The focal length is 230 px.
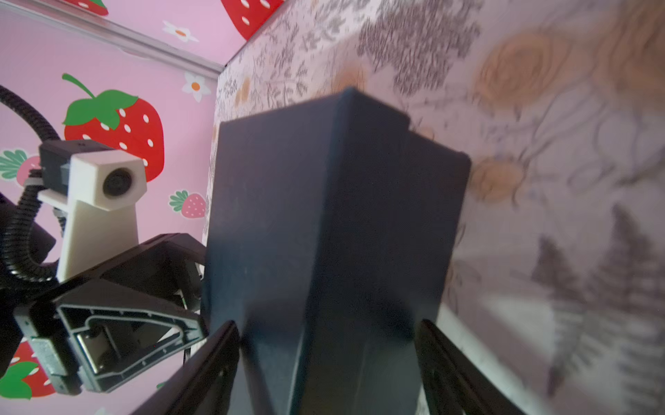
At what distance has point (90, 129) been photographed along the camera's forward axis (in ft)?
1.597

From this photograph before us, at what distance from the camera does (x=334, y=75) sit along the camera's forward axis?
0.611 ft

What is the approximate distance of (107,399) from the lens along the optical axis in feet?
1.941

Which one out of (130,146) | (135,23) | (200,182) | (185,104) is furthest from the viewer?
(200,182)

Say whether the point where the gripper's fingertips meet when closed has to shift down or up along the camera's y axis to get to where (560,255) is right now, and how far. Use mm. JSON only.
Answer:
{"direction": "up", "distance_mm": 34}

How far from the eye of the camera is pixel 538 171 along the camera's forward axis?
85mm

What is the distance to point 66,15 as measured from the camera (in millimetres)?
427

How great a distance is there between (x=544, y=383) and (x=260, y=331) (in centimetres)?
10.1

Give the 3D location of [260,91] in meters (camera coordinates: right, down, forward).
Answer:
(-0.093, -0.143, 0.320)

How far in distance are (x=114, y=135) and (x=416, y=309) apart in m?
0.677

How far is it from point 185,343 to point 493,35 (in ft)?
0.667

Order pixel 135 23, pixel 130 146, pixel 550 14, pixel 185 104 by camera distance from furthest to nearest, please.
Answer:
1. pixel 185 104
2. pixel 130 146
3. pixel 135 23
4. pixel 550 14

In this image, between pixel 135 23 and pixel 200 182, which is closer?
pixel 135 23

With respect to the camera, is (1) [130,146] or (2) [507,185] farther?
(1) [130,146]

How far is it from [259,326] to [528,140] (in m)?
0.120

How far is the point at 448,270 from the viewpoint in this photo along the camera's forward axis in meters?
0.107

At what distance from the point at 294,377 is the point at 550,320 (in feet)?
0.287

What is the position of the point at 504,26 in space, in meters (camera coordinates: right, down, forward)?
(0.073, -0.068, 0.096)

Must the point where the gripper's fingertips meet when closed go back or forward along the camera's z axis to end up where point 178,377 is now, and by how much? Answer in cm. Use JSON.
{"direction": "back", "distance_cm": 2.8}

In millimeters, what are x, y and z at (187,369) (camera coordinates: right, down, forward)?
(-42, 46, 69)

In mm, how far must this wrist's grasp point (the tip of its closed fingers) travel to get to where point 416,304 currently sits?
39

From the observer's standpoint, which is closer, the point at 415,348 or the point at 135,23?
the point at 415,348

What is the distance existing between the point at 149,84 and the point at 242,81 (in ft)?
0.997

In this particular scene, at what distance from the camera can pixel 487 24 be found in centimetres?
10.1

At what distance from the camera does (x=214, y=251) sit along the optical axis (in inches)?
5.53

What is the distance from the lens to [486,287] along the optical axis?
0.095 metres

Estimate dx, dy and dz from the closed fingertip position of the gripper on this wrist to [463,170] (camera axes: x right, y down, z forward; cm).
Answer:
(5.8, -6.4, 0.6)
